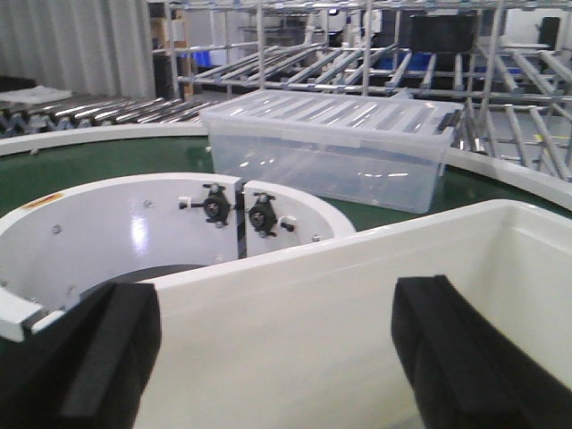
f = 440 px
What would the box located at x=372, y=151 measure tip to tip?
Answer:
536 mm
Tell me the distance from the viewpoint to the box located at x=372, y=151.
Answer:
907 mm
